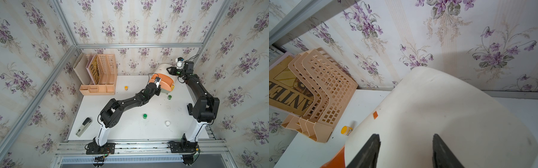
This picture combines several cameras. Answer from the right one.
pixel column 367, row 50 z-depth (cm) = 38.7
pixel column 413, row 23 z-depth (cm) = 25.7
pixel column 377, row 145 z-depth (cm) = 9.4
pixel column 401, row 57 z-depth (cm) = 36.2
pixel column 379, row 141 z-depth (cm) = 9.9
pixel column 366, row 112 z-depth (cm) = 49.4
